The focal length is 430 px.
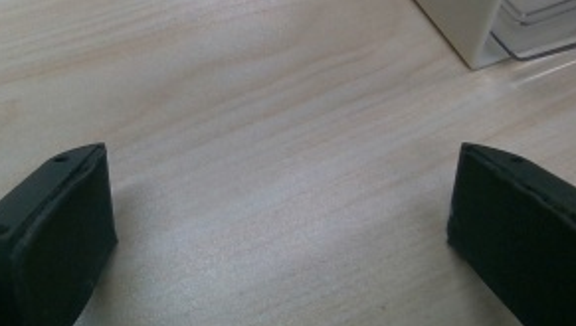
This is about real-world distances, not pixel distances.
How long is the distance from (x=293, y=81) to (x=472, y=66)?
0.169 ft

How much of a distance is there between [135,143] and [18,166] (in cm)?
3.0

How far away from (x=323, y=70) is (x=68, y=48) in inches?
3.02

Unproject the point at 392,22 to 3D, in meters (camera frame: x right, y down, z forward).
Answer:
(0.032, -0.044, 0.137)

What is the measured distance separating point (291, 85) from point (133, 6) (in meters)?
0.058

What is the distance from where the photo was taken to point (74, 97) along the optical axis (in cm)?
11.4

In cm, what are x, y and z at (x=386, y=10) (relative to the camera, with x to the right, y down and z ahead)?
(3.1, -4.9, 13.9)

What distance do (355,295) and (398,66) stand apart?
0.221ft

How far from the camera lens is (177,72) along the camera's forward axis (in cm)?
12.1

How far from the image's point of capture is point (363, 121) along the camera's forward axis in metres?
0.119

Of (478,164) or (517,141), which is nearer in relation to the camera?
(478,164)

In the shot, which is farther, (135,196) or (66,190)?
(135,196)

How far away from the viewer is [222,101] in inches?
4.64

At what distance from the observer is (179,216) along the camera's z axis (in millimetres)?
102

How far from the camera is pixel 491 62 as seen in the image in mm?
130

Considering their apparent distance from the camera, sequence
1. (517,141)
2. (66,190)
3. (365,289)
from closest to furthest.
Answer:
(66,190), (365,289), (517,141)

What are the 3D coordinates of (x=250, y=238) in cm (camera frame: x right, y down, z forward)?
(-0.9, 1.8, 10.2)

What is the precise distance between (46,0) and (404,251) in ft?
0.426

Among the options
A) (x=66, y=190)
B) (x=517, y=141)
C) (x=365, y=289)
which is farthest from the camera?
(x=517, y=141)

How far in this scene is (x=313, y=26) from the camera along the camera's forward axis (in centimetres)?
13.3

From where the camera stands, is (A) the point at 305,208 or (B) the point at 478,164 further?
(A) the point at 305,208

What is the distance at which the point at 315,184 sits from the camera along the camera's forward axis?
0.110 m

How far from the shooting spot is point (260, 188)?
0.354 ft
